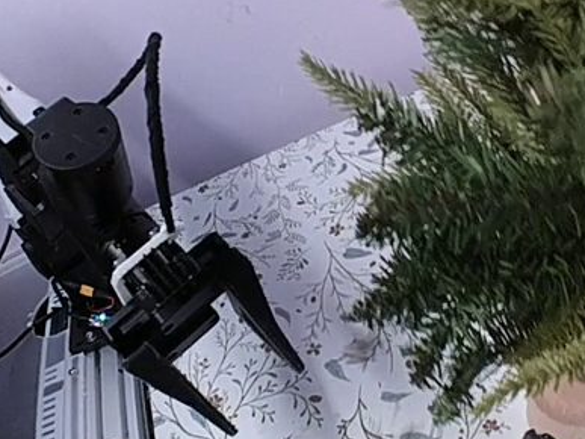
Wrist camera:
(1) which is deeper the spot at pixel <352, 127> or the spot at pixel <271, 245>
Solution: spot at pixel <352, 127>
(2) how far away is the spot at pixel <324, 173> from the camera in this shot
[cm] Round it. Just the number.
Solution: 69
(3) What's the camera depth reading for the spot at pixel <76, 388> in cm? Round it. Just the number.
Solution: 51
